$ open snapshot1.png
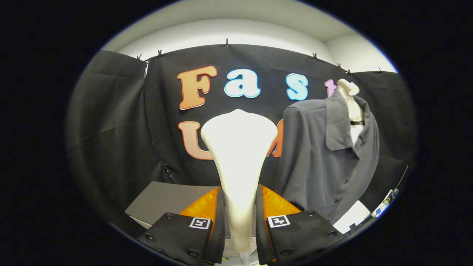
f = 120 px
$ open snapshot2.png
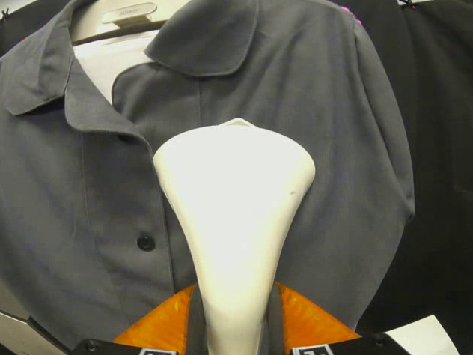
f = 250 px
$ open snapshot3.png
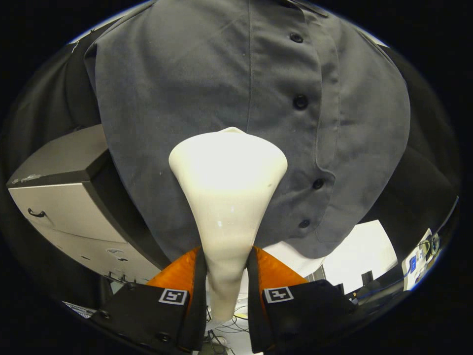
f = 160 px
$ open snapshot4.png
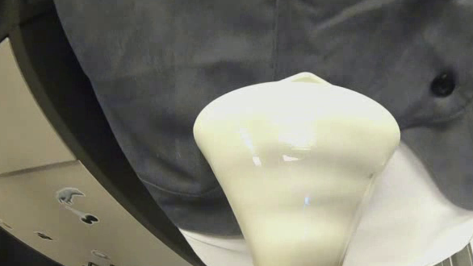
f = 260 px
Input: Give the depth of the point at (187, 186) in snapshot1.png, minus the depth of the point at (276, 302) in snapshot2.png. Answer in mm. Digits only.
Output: 367
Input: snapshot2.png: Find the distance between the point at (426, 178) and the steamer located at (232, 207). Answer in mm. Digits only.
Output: 1028
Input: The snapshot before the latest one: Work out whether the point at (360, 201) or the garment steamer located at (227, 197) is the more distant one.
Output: point at (360, 201)
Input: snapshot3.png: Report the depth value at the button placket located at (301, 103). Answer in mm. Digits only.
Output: 129
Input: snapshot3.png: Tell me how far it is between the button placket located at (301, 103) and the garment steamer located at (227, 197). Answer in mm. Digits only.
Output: 120
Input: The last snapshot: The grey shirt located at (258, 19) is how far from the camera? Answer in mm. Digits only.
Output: 131
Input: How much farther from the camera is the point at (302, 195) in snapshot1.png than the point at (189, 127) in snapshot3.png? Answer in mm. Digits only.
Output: 85
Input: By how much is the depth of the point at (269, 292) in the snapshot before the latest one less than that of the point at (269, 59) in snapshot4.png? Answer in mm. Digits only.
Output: 81
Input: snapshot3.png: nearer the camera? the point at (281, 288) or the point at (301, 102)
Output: point at (281, 288)
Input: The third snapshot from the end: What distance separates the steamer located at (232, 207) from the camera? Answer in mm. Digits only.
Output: 129
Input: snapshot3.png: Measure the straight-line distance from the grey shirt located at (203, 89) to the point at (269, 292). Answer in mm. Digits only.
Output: 164
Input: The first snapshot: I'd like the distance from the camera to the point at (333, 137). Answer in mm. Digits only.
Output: 220
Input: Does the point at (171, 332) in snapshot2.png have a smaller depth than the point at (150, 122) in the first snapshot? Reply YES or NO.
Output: YES
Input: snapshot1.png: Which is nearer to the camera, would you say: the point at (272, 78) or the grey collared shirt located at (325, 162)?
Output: grey collared shirt located at (325, 162)
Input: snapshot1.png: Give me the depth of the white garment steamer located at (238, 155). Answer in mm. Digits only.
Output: 128
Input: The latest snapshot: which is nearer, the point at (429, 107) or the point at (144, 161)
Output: point at (429, 107)
